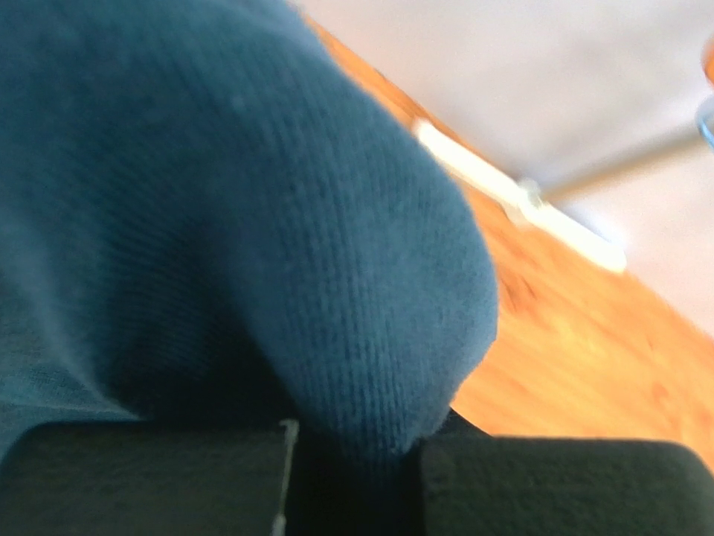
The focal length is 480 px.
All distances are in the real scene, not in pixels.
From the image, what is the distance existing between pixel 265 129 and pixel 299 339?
3.0 centimetres

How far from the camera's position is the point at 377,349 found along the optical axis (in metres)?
0.070

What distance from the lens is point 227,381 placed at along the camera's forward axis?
0.082m

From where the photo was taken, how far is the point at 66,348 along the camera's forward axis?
86 millimetres

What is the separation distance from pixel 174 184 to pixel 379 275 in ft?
0.110

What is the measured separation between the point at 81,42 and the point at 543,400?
2.041 feet

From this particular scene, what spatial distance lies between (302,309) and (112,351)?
39mm

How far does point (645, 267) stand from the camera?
2.335 ft

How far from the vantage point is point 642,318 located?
0.724 m

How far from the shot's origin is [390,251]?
0.071 metres

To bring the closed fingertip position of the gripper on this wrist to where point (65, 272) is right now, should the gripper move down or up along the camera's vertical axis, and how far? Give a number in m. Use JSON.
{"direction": "up", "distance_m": 0.020}

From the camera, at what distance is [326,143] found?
0.219 feet

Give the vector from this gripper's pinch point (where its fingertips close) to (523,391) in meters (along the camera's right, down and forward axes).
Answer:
(0.201, 0.129, 0.432)

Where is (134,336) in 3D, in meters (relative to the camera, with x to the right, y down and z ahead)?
(-0.038, 0.012, 0.082)

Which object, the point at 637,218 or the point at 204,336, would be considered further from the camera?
the point at 637,218

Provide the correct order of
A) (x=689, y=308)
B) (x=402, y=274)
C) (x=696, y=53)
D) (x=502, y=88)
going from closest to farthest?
(x=402, y=274), (x=696, y=53), (x=502, y=88), (x=689, y=308)

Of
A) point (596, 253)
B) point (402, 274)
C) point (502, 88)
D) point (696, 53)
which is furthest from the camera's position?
point (596, 253)

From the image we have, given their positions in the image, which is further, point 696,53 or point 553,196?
point 553,196

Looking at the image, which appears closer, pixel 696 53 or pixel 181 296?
pixel 181 296

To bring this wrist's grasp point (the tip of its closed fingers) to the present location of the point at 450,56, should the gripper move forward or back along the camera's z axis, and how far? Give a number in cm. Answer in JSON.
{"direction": "forward", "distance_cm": 38.4}

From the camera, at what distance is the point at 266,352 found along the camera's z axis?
7.4cm

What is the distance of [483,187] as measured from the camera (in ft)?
1.999

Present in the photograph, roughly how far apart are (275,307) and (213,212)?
0.67 inches

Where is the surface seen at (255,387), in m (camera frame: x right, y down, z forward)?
(-0.017, 0.020, 0.081)

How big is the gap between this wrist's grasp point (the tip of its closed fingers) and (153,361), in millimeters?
75

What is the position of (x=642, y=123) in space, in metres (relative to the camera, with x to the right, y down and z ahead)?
(0.306, -0.154, 0.510)

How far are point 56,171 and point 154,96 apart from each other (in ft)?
0.066
